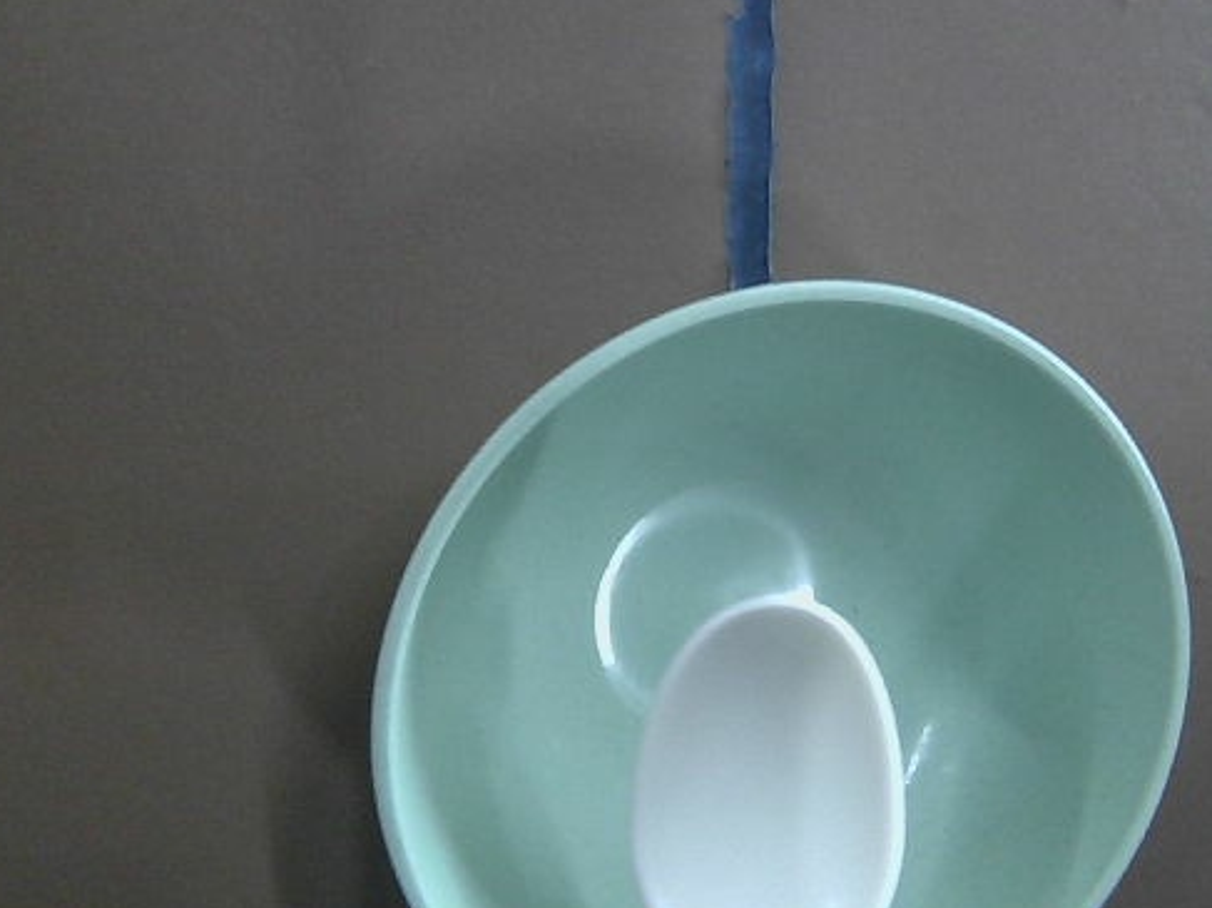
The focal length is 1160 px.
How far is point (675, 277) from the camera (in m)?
0.222
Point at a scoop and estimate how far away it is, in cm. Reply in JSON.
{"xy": [770, 789], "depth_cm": 14.9}
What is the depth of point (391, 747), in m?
0.167
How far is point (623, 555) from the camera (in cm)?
22.0
